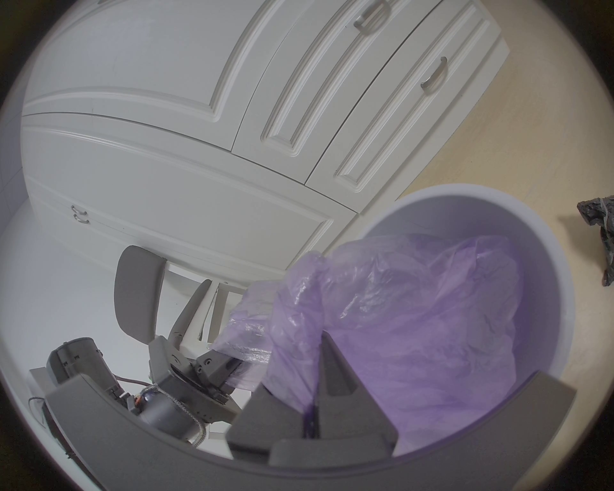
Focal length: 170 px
Seen from the camera, point (x=340, y=165) lies at a depth of 14.0 inches.
The segment joining point (x=295, y=204) and point (x=311, y=124) has a length of 7.7 inches.
The estimated distance from point (x=425, y=223) to point (x=369, y=114) is 10.9 inches.
The difference in camera distance, point (x=295, y=204) minus point (x=369, y=114), is 5.8 inches.
